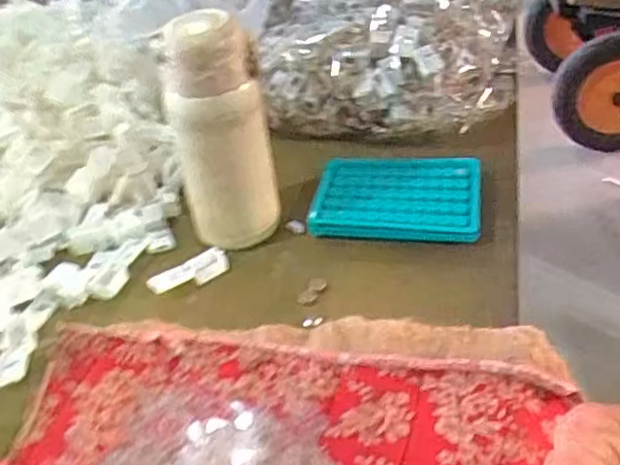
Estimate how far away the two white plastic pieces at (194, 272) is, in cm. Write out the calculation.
Edge pixels: (153, 292), (227, 256)
Actual size ≈ 6.1 cm
Size in the image = √((227 − 153)² + (292 − 256)²) = 82 px
Focal length ≈ 650 px
Depth = focal length × actual size / size in the image = 650 × 6.1 / 82 = 48.4 cm
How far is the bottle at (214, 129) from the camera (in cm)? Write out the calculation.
Edge pixels: (194, 10), (247, 248)
Actual size ≈ 18.3 cm
Size in the image = √((247 − 194)² + (248 − 10)²) = 244 px
Depth = focal length × actual size / size in the image = 650 × 18.3 / 244 = 48.8 cm
